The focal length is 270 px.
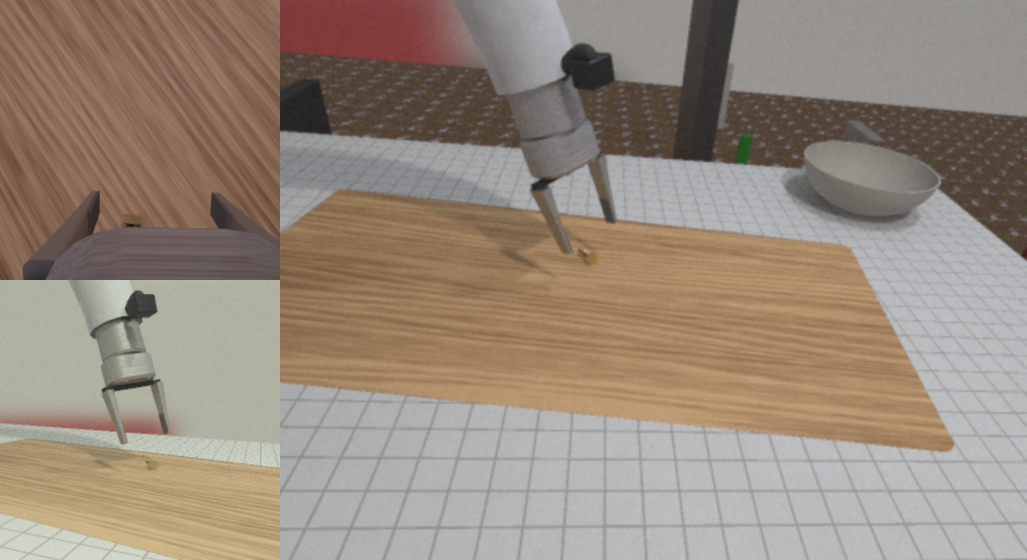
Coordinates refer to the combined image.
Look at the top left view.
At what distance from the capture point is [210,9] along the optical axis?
0.717ft

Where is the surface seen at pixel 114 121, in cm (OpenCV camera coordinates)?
(-2.1, -1.5, 21.7)

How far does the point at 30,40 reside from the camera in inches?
9.46

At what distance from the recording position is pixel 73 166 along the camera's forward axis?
216 millimetres

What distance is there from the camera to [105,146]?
215mm

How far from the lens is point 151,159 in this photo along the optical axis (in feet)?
0.680

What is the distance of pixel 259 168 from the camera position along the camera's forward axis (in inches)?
7.65

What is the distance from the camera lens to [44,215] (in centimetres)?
21.4

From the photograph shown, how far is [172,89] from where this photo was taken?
213 mm

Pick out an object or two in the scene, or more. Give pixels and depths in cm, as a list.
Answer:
- bolt [130, 220]: 18.9 cm
